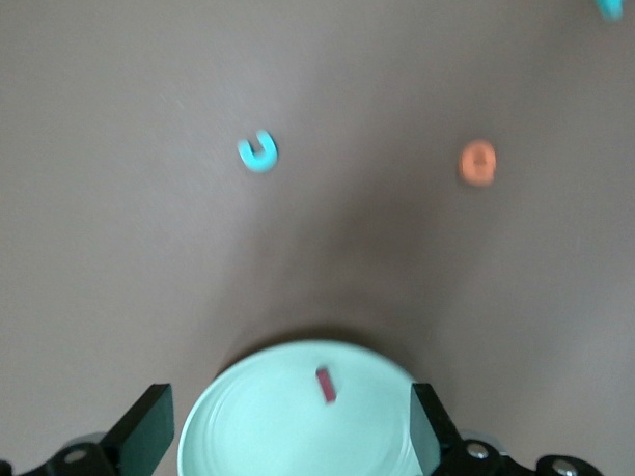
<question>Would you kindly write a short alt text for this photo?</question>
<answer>A wrist-camera view of a gripper above a grey surface, with a pale green round dish and a few small colourful pieces.</answer>
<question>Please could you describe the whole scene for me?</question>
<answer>A pale mint-green round dish holding a small dark red piece sits on a plain grey surface, between two black gripper jaws. Further away lie a bright blue U-shaped piece and a rounded orange piece, and part of another blue item shows at the top right corner.</answer>
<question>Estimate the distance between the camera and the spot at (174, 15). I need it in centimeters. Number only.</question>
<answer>25.8</answer>
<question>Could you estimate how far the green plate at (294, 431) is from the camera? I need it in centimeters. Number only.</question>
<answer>31.4</answer>
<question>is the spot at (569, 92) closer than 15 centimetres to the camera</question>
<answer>No</answer>
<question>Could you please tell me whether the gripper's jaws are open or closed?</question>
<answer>The gripper's jaws are open, with a wide gap between them.</answer>
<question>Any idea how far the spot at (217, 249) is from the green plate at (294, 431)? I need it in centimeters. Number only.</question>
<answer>15.6</answer>
